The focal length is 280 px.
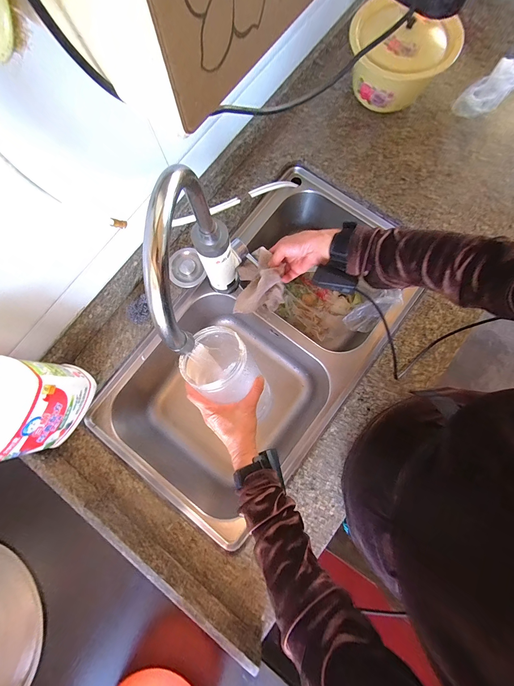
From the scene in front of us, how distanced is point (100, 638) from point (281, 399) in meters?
0.554

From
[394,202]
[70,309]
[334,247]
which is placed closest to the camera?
[334,247]

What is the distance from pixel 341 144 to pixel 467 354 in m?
1.141

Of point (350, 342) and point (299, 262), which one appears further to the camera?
point (350, 342)

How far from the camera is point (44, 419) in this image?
42.0cm

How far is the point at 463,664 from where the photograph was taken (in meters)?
0.165

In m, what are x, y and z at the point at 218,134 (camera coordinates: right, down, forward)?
(-0.068, -0.373, 0.499)

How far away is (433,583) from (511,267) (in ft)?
0.974

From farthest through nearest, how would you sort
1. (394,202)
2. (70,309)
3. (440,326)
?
(394,202) > (440,326) > (70,309)

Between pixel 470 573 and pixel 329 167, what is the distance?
70.7 centimetres

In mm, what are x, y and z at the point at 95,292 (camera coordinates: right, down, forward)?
(-296, -93, 512)

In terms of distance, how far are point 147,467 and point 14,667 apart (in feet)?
1.141

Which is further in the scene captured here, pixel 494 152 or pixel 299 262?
pixel 494 152

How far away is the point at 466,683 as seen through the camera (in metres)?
0.160

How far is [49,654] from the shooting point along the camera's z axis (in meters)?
0.454

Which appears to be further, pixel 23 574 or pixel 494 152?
pixel 494 152

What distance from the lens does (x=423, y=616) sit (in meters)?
0.196

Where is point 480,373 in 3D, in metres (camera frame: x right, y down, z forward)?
(1.031, 0.139, 1.284)

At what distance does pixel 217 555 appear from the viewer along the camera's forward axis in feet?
1.616

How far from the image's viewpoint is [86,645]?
0.464m

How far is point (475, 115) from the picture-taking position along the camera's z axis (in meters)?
0.675

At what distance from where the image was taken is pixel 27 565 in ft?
1.605

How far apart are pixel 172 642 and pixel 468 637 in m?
0.525
